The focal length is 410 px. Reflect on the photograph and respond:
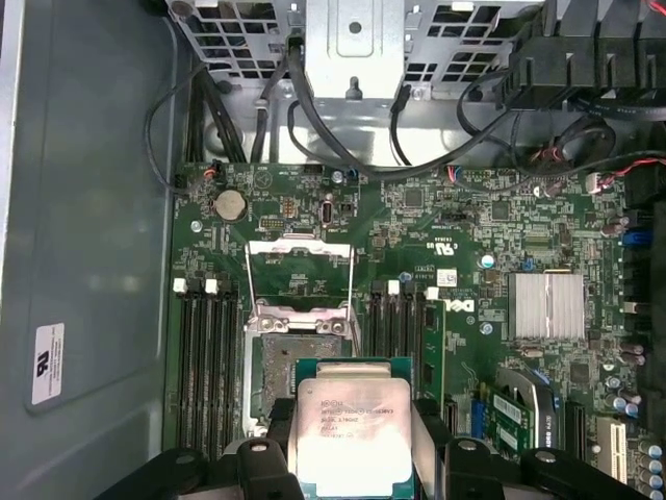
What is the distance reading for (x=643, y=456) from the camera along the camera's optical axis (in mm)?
262

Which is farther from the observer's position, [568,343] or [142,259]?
[568,343]

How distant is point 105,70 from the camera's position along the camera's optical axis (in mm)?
196

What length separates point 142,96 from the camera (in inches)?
9.33

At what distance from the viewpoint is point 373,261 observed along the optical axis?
27.5 centimetres

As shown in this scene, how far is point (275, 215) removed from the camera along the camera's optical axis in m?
0.278

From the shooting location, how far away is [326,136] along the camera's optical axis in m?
0.228

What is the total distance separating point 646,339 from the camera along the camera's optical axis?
0.847 feet

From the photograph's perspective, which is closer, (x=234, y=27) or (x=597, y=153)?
(x=234, y=27)

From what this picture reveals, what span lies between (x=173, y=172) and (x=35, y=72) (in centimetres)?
13.4

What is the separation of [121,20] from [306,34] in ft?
0.319

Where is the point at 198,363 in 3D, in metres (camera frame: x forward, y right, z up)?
(0.270, -0.087, -0.071)

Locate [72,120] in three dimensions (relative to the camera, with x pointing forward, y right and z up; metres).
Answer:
(0.170, -0.107, 0.056)

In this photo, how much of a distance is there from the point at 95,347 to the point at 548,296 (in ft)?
0.855

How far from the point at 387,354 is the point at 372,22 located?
0.190m

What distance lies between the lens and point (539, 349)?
0.268 m

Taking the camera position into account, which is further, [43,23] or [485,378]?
[485,378]
